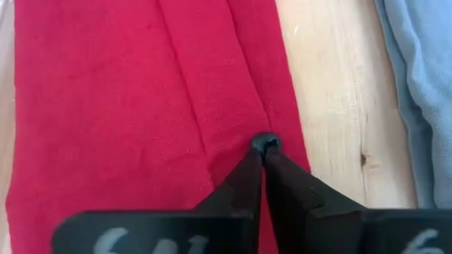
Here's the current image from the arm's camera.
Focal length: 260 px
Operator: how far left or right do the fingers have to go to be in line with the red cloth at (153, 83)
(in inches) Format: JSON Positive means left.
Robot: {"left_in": 2.1}
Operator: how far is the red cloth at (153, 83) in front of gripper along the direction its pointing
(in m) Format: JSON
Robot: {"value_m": 0.031}
